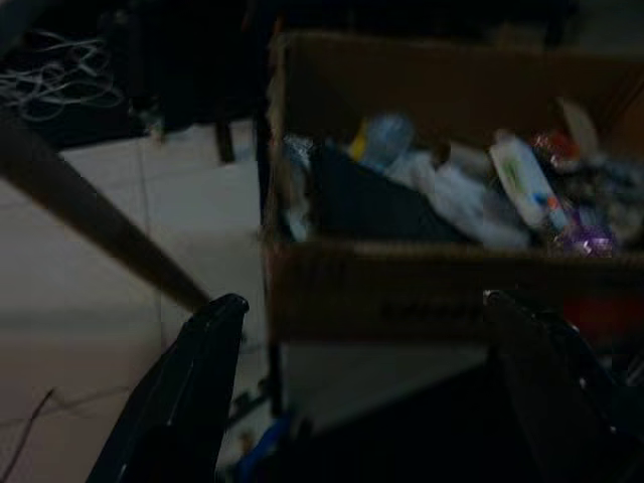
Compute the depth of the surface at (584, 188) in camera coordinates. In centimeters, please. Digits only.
43.9
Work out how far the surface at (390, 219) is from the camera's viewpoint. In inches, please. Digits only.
15.2
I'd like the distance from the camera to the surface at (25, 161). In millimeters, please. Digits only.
306
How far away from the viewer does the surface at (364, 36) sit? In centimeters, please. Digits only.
45.7
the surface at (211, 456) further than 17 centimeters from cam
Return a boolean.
False
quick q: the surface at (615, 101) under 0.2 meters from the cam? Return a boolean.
False
